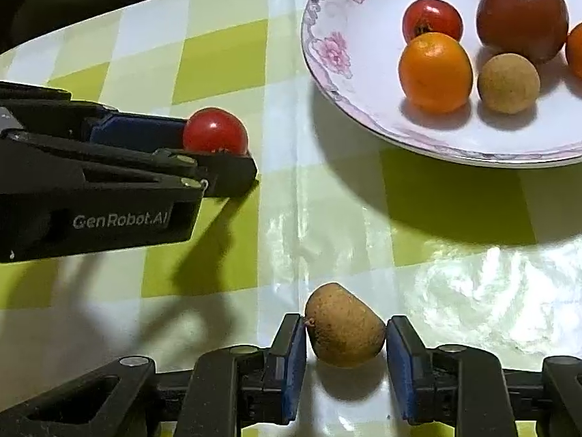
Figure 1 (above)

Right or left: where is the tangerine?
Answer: Right
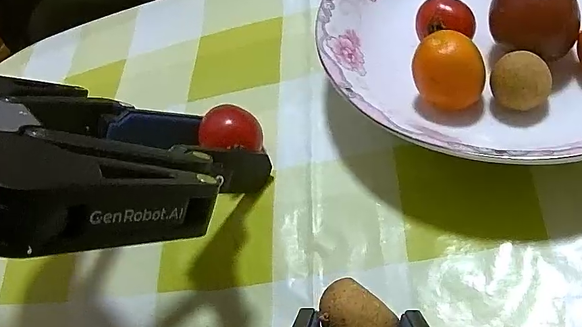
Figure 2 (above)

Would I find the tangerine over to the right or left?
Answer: Right
